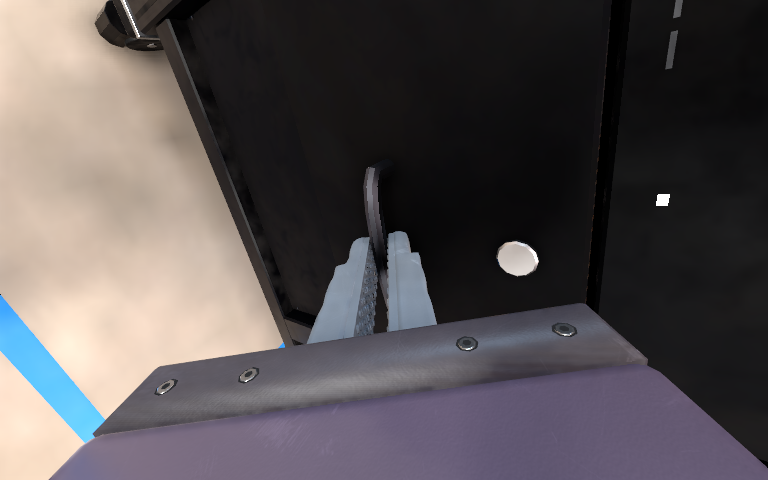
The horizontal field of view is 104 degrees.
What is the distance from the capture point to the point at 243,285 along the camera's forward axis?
0.74m

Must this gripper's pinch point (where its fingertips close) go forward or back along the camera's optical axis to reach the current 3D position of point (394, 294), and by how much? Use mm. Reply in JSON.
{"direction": "back", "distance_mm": 73}

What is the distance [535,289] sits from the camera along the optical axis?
0.509ft

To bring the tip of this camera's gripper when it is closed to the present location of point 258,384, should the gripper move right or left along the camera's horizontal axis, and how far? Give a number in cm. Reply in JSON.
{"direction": "left", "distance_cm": 2.7}

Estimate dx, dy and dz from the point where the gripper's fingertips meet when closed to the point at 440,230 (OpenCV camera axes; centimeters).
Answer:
(3.3, -1.3, -1.3)

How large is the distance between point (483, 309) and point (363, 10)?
0.17m

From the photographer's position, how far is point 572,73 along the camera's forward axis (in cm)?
11.1

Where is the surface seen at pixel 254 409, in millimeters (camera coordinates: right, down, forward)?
(-26, 34, 60)

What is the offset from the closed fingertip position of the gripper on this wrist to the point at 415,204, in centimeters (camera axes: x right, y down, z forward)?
(1.9, -2.9, -1.1)

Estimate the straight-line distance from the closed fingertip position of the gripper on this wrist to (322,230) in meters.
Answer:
0.29

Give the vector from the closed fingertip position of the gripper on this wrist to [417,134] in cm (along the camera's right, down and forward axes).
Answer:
(1.8, -6.3, -3.0)

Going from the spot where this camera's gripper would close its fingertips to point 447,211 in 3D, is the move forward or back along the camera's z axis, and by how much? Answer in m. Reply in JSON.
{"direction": "back", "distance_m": 0.021}

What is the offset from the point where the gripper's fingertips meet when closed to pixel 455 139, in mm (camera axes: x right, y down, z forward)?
(35, -57, -40)

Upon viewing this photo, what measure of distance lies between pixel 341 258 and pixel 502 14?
0.18 metres

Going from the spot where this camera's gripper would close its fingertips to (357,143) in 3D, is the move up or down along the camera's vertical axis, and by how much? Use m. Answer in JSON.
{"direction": "up", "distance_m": 0.066}

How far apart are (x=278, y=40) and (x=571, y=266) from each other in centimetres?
20.5

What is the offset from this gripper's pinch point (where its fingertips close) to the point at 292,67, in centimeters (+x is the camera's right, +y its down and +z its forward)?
(-5.5, -11.3, -0.3)

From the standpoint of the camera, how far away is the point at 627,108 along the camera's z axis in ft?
0.67

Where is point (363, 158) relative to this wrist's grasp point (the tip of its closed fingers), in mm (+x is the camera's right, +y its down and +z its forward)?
(-12, -57, -4)

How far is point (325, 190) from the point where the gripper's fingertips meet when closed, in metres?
0.07
